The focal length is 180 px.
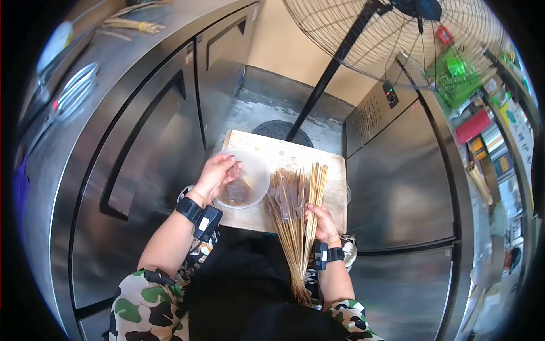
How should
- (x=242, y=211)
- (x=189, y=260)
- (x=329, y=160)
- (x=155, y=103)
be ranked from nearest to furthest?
(x=155, y=103) < (x=189, y=260) < (x=242, y=211) < (x=329, y=160)

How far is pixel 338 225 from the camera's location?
599 millimetres

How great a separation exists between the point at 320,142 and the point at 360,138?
1.013 ft

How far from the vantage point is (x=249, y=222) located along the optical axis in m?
0.520

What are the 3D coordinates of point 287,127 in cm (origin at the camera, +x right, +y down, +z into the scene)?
(4.9, -30.2, 110.5)

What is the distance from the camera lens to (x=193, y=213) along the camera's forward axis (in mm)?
299

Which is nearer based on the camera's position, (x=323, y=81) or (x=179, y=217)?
(x=179, y=217)

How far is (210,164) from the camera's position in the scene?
0.373 meters

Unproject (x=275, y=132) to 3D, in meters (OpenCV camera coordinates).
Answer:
(-0.024, -0.264, 1.064)

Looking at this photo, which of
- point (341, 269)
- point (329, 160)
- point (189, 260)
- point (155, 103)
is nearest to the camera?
point (155, 103)

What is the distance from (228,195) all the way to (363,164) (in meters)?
0.758

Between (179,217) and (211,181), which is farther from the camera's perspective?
(211,181)

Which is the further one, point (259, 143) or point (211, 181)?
point (259, 143)

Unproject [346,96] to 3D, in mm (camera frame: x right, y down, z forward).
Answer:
(460, -538, 1060)

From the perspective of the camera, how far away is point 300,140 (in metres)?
1.120

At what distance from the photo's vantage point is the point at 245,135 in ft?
2.031

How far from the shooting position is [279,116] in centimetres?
120.2

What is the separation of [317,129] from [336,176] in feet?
2.272

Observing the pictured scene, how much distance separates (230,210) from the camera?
50.9cm

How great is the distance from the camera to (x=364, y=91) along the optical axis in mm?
973

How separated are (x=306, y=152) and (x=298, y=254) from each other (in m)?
0.397

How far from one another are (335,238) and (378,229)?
337 mm

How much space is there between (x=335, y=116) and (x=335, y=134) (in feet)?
0.472
